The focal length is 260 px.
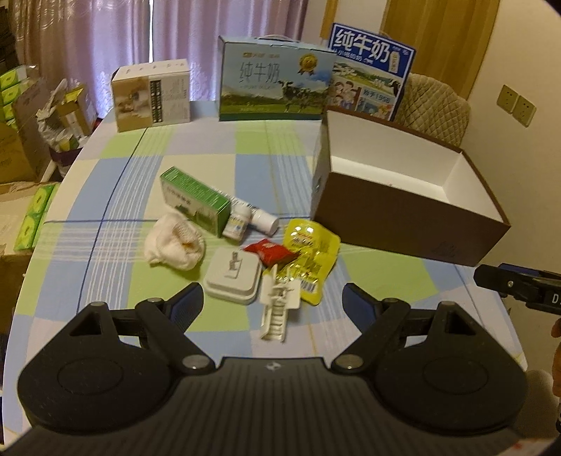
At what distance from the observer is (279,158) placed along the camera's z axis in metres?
0.519

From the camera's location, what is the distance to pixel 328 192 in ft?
1.073

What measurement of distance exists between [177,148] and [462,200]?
61.9 cm

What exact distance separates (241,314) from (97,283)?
196 millimetres

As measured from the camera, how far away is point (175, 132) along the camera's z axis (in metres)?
0.537

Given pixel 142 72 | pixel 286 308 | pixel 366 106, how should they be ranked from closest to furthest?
pixel 286 308 < pixel 142 72 < pixel 366 106

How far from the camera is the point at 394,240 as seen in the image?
370 mm

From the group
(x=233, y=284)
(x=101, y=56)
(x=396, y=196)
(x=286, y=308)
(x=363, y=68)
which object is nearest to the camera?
(x=286, y=308)

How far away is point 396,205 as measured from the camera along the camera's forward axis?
320 millimetres

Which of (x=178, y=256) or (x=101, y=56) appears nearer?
(x=178, y=256)

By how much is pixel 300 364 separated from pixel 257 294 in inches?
10.22

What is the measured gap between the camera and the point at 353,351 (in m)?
0.065

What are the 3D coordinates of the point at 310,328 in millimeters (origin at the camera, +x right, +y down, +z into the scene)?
(44, 123, 292)

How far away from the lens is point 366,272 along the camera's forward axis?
36.1cm

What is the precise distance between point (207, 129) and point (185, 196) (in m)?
0.281

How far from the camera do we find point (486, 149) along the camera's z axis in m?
0.734

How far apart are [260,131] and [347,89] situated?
28.2cm

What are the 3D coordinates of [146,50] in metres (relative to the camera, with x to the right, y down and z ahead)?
(-0.700, -0.957, 1.081)

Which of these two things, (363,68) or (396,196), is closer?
(396,196)

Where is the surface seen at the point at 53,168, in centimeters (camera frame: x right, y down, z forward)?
(-99.2, -25.2, 84.8)

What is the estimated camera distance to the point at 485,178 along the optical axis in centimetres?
76.2

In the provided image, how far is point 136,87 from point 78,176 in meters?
0.228

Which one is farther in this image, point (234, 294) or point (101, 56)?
point (101, 56)
